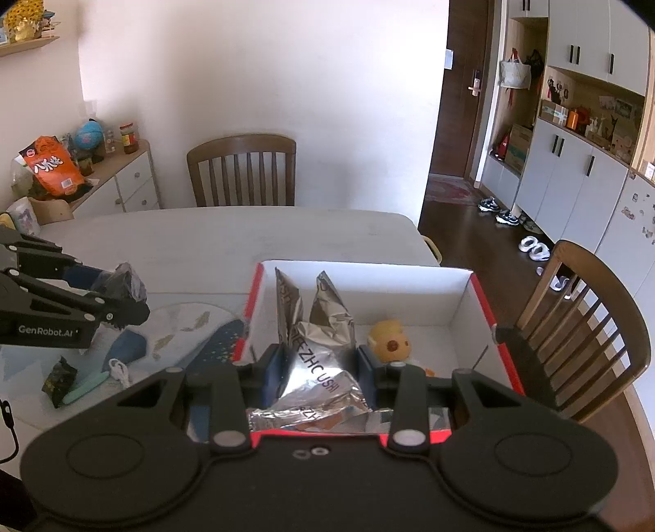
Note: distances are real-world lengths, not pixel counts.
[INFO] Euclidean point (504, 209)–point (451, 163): 82 centimeters
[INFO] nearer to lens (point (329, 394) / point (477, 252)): point (329, 394)
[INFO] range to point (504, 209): 237 centimeters
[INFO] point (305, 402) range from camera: 13 centimeters
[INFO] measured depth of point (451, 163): 286 centimeters
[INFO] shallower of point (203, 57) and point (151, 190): point (203, 57)
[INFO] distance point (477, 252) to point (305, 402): 217 centimeters
